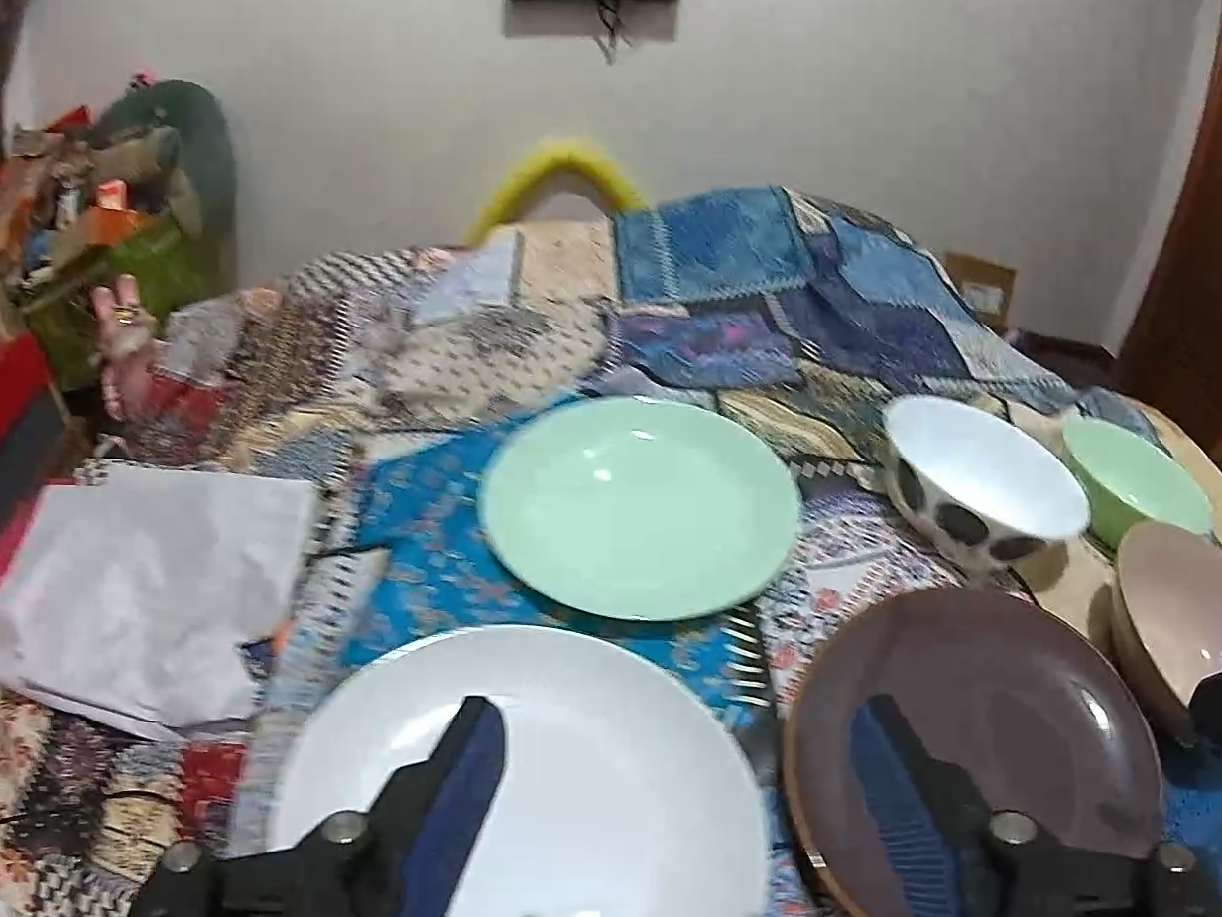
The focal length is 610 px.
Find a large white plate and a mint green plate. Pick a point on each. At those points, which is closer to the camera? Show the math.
Large white plate: pixel (610, 895), depth ≈ 20.7 cm
Mint green plate: pixel (621, 505), depth ≈ 36.3 cm
Depths: 20.7 < 36.3
Closer: large white plate
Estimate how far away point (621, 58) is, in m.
1.11
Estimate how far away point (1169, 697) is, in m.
0.22
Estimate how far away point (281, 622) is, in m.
0.44
